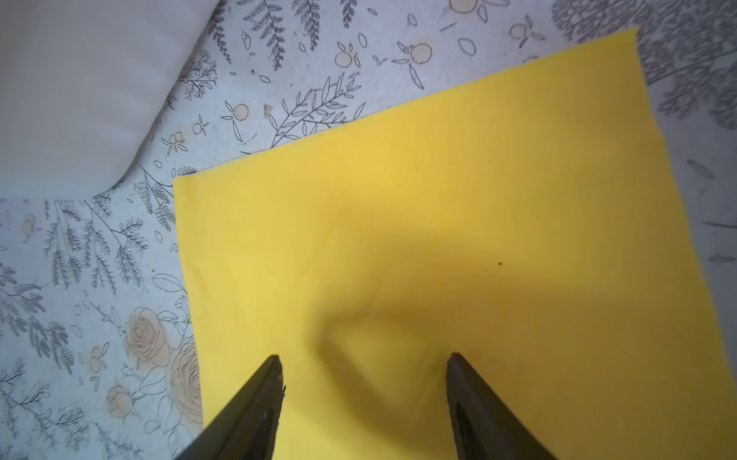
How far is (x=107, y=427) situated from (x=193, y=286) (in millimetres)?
96

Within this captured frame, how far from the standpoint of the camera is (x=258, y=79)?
0.414 feet

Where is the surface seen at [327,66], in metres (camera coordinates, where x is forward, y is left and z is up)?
(0.117, 0.017, 0.067)

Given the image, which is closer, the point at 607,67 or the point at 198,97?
the point at 607,67

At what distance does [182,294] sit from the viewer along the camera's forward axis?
0.437 feet

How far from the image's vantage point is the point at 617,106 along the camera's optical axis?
0.09m

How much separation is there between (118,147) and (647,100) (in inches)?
8.71

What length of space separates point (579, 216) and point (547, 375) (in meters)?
0.05

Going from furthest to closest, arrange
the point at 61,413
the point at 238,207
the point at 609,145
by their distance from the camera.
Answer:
the point at 61,413 → the point at 238,207 → the point at 609,145

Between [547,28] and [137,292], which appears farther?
[137,292]

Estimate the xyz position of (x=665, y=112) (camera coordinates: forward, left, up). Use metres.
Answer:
(0.084, -0.099, 0.034)

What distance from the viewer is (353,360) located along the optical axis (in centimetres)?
10.6

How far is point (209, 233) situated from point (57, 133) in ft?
0.22

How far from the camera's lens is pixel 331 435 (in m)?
0.11

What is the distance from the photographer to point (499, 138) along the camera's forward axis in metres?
0.10

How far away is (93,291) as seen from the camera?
0.15 metres

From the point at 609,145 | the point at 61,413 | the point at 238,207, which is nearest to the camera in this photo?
the point at 609,145

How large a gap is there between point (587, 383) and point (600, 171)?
67mm

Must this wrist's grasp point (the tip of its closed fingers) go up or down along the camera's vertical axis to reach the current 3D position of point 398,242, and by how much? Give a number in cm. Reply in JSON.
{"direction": "up", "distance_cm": 4.4}

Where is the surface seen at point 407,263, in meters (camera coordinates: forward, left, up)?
(0.102, -0.017, -0.015)

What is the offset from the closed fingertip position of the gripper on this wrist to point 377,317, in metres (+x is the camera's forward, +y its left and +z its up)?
(0.010, -0.006, 0.015)

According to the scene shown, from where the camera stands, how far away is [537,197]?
0.09m

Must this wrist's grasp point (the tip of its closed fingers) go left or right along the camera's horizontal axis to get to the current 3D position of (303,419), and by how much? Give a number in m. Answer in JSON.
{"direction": "left", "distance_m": 0.025}

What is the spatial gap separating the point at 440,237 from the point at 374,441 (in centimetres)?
8.1

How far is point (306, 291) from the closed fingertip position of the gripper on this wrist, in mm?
38

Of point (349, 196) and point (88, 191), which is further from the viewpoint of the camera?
point (88, 191)

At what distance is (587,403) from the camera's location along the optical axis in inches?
3.35
